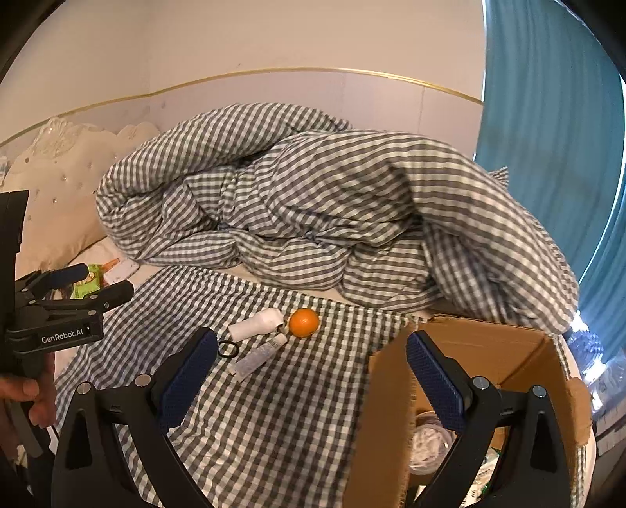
what's the real distance the surface at (184, 403) to the surface at (387, 434)
Roughly is fine. -> 0.21 metres
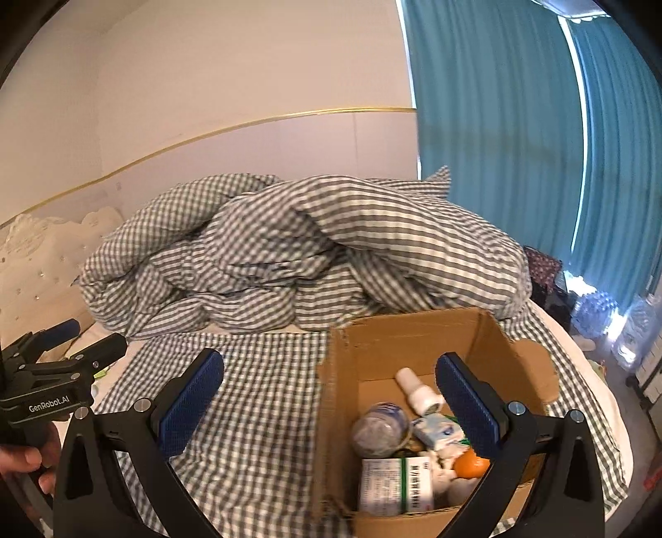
what's the real distance the surface at (480, 332) to the surface at (438, 277)
Roughly is fine. -> 0.12 metres
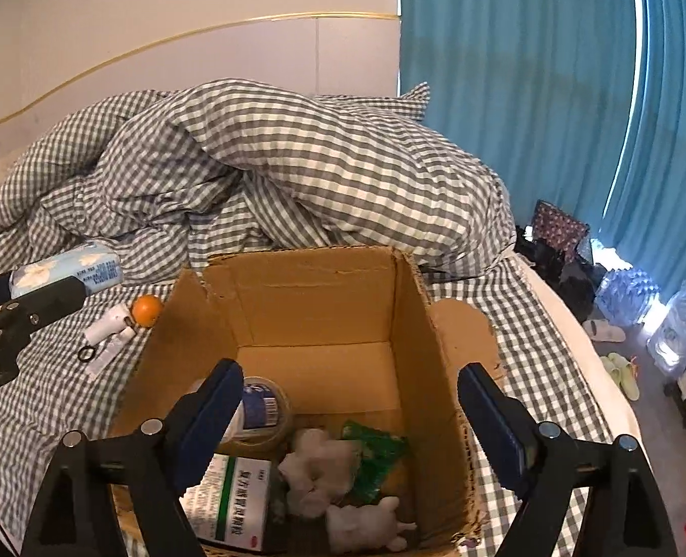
what's the real distance the surface at (592, 426) to the surface at (406, 86)
Roughly is fine. -> 1.36 metres
